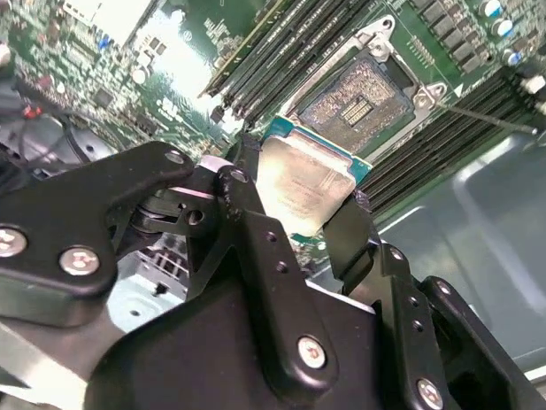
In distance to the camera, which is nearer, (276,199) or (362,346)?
(362,346)

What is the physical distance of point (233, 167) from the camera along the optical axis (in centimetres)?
11.7

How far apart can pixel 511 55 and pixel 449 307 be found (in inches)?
7.10

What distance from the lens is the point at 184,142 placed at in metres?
0.26

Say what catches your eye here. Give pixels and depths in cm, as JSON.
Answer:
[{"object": "cpu", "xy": [308, 181], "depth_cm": 14.3}]

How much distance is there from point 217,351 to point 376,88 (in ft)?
0.67

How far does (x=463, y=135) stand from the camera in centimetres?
24.1

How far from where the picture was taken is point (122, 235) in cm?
9.2

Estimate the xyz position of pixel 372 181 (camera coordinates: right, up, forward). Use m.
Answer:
(0.076, 0.018, 0.266)

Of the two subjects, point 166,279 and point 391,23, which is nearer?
point 391,23

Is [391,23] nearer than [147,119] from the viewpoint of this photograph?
Yes

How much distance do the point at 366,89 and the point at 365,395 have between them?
19.5 centimetres

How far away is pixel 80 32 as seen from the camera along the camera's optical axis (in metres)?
0.21

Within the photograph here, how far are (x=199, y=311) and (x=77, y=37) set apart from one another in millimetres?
223

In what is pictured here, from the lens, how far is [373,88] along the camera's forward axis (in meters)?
0.22

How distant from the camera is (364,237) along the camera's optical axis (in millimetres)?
129

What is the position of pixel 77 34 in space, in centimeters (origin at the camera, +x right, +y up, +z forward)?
(-12.2, 10.6, 21.6)

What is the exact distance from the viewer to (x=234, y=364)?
0.06m
